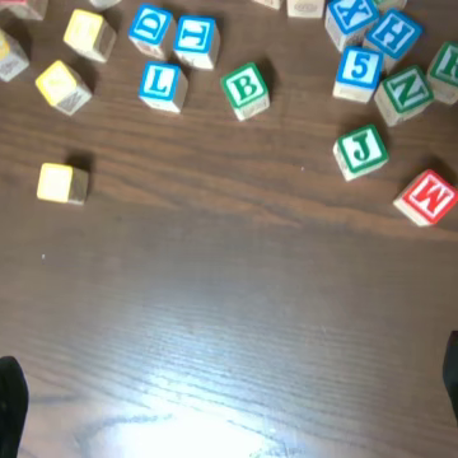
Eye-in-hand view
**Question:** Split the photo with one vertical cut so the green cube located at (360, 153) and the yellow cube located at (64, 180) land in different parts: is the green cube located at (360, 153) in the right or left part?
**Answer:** right

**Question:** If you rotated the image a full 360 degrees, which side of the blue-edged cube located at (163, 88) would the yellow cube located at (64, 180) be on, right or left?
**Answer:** left

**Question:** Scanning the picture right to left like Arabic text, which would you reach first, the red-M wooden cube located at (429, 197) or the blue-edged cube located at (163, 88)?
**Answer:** the red-M wooden cube

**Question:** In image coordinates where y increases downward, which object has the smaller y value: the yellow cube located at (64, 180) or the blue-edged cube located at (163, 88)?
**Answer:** the blue-edged cube

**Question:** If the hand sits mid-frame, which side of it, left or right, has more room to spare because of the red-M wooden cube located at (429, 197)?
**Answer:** left

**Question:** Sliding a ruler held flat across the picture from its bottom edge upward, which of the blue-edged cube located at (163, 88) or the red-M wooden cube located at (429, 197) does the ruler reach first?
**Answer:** the red-M wooden cube

